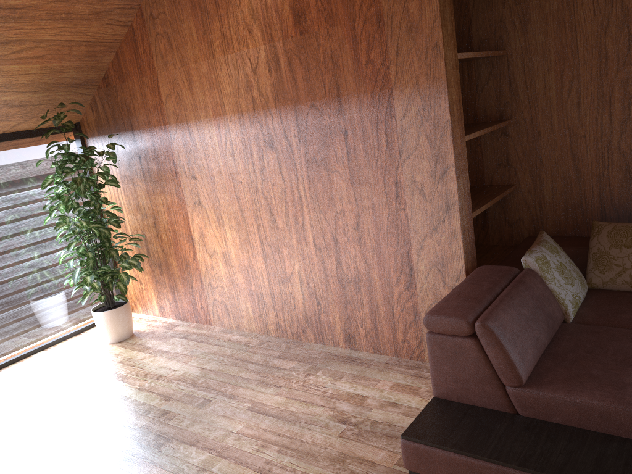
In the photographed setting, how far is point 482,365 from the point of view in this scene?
2076mm

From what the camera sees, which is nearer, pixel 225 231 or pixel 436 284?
pixel 436 284

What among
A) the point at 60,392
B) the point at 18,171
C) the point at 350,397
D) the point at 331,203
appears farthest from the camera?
the point at 18,171

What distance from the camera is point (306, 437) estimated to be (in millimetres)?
2435

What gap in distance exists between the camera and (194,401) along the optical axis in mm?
2911

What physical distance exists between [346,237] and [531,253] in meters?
0.96

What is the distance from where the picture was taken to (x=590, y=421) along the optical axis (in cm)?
189

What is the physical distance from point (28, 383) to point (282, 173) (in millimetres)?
2117

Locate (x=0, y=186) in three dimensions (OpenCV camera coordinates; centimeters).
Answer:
(-223, -37, 377)

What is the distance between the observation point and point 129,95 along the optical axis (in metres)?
3.74

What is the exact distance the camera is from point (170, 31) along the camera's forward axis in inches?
131

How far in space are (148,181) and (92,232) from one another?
519mm

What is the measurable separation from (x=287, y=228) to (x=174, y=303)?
1.40 metres

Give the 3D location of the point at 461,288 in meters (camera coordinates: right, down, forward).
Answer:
(0.59, 0.21, 2.35)

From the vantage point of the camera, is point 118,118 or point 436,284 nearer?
point 436,284

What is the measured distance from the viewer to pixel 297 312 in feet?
11.1

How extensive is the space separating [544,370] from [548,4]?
192cm

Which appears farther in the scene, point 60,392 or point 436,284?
point 60,392

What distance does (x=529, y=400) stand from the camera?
200cm

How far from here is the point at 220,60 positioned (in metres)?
3.16

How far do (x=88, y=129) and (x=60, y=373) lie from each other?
1801mm

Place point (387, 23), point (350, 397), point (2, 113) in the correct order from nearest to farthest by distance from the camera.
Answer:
1. point (387, 23)
2. point (350, 397)
3. point (2, 113)

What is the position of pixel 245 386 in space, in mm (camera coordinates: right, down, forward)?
(-435, 797, 2988)
